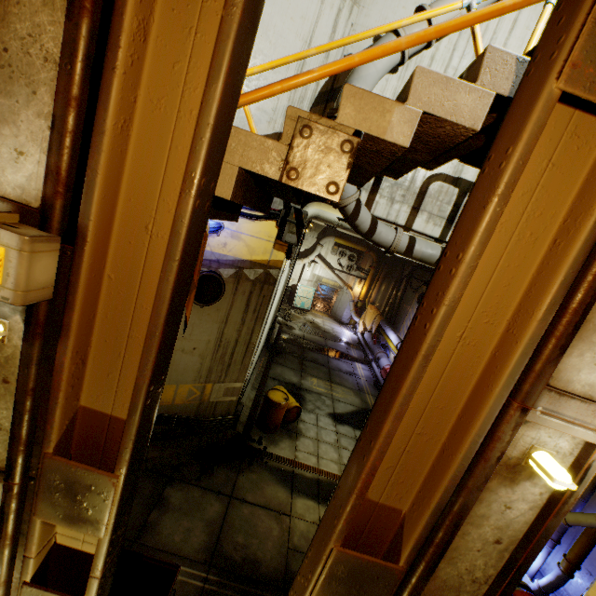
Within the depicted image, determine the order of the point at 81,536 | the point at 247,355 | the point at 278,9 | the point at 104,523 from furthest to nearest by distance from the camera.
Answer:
the point at 247,355
the point at 278,9
the point at 81,536
the point at 104,523

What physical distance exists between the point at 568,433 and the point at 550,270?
875 mm

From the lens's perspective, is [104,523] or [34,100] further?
[104,523]

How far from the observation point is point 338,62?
201 centimetres

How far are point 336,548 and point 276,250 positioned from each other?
19.7 ft

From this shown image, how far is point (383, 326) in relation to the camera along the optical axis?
19719 millimetres

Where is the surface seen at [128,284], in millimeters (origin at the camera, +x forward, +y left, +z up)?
(1634, 927, 74)

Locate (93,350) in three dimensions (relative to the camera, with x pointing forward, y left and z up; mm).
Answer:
(1731, 1188, -306)

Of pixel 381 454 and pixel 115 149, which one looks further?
pixel 381 454

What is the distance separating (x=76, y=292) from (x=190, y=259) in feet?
1.87

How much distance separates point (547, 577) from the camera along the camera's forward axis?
687cm

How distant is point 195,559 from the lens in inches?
223

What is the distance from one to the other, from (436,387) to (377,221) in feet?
17.3

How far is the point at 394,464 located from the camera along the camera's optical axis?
1808mm

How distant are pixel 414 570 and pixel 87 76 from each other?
315 centimetres

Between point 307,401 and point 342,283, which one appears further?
point 342,283

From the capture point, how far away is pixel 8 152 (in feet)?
4.66

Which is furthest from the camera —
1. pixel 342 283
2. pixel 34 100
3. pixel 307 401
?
pixel 342 283

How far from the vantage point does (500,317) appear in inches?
62.2

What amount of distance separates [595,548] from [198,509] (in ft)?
28.9

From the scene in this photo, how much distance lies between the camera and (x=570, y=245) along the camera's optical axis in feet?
4.44

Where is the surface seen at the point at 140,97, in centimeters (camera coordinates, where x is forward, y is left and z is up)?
(142, 75, 96)

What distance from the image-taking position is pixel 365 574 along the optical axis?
177cm
